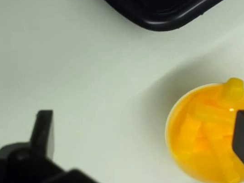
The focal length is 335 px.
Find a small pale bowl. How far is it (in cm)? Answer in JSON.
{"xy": [170, 125], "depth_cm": 27.0}
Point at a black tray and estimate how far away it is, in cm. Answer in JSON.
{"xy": [156, 20], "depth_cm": 26.0}
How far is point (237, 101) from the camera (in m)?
0.250
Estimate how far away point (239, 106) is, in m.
0.252
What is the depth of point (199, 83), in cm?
28.9
